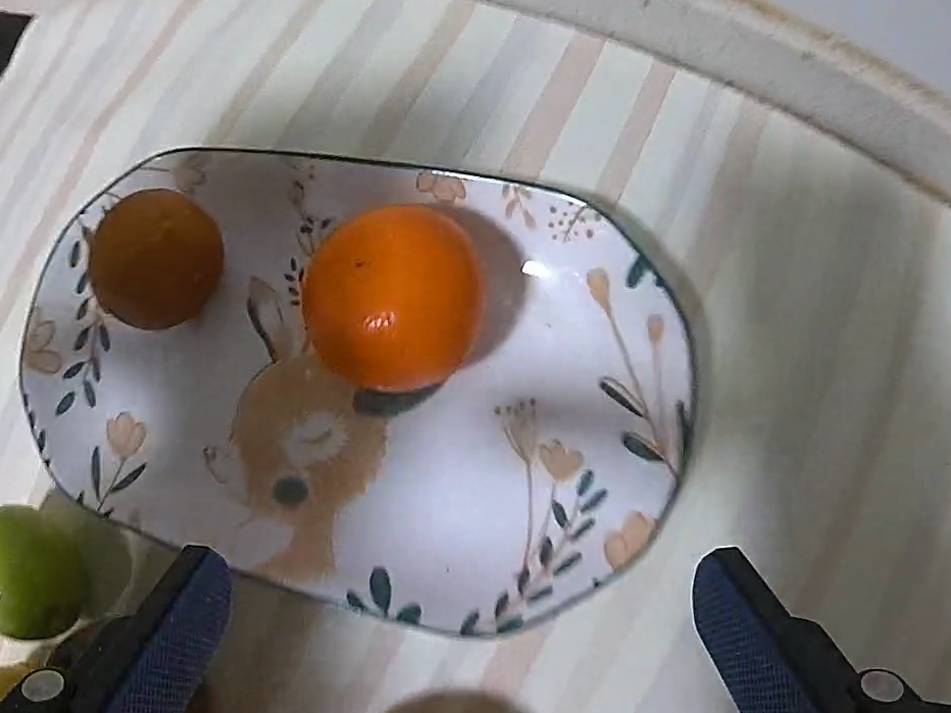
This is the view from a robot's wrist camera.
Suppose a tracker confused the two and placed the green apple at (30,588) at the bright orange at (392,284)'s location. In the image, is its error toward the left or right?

right

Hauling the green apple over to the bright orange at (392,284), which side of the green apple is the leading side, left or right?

right

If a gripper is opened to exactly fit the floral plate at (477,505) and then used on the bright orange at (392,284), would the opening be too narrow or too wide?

too wide

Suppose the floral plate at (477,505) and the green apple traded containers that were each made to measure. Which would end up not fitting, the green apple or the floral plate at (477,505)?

the floral plate

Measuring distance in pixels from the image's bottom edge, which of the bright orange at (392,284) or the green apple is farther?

the bright orange

